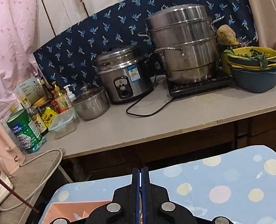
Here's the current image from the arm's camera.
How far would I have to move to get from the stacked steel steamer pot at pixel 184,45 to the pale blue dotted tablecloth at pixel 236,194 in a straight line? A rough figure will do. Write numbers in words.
fifty-two centimetres
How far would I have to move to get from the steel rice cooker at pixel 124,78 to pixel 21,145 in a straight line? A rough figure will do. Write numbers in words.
sixty-three centimetres
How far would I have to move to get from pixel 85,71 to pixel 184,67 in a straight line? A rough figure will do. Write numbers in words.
seventy-two centimetres
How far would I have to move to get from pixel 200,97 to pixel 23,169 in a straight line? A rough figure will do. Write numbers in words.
seventy-nine centimetres
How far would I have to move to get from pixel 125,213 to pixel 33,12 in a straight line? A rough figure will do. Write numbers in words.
one hundred thirty-nine centimetres
